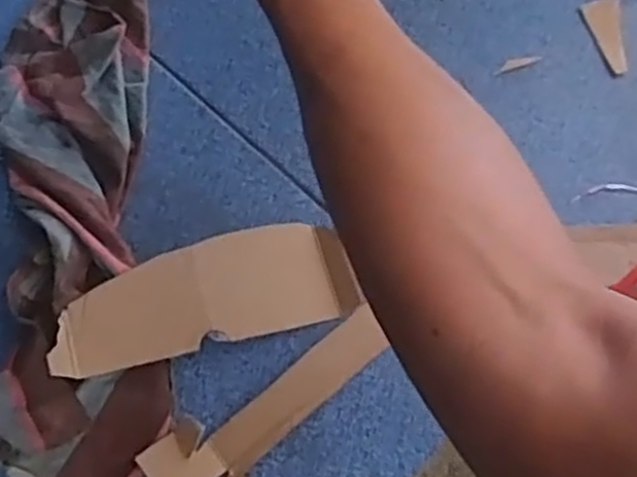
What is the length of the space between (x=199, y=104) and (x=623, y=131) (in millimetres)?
325

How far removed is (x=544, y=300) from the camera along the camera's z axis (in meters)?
0.230

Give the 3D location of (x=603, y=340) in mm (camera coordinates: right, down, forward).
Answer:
(80, 29, 217)

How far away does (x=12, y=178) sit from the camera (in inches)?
21.08

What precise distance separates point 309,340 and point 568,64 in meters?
0.304

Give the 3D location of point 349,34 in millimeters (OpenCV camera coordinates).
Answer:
(12, -88, 321)

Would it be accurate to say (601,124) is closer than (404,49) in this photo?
No

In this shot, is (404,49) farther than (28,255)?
No

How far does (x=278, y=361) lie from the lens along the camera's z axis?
1.679 feet

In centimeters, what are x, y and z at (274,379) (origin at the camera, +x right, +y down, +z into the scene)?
(-3.1, 9.5, 50.6)

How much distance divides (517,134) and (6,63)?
39.7 centimetres

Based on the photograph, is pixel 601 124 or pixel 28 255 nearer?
pixel 28 255

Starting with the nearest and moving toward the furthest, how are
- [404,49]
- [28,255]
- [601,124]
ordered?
[404,49]
[28,255]
[601,124]

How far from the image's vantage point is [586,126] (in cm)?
58.8

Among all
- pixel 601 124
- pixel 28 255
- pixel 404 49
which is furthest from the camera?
pixel 601 124

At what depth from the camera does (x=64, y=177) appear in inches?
20.78

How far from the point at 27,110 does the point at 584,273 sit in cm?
44.0

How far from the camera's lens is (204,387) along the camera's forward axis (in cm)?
50.4

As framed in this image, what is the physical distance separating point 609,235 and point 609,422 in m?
0.390

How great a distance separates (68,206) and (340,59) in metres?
0.284

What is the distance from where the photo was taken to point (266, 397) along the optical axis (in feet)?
1.638

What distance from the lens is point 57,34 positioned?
0.581 meters

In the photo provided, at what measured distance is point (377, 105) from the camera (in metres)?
0.288
